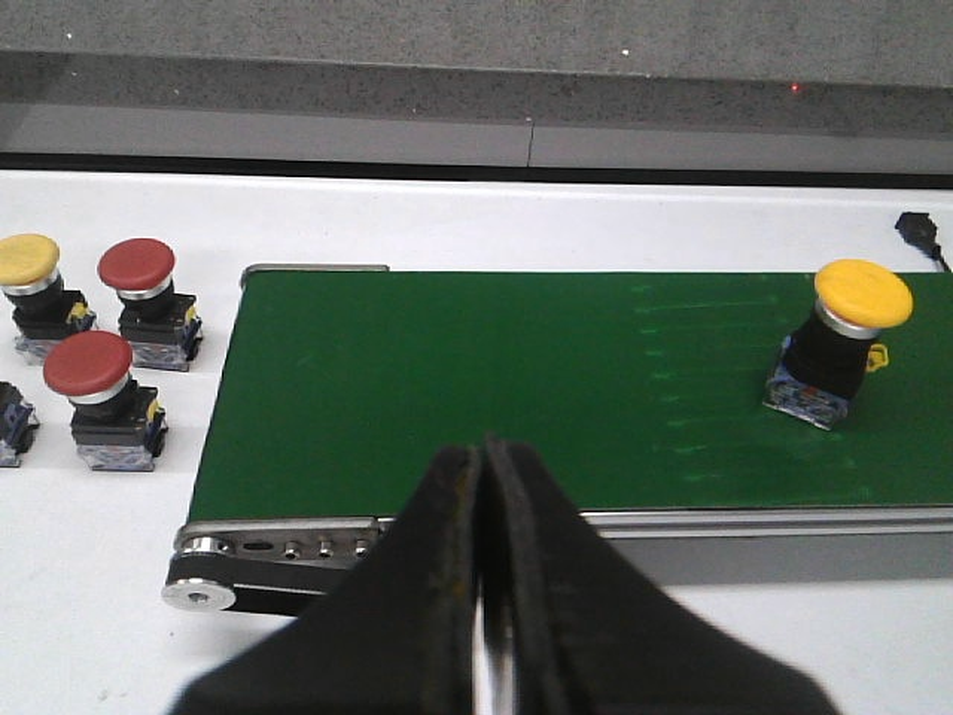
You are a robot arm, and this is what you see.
width check, the red button at pixel (137, 264) vs 7.7 cm: is it wider Answer: No.
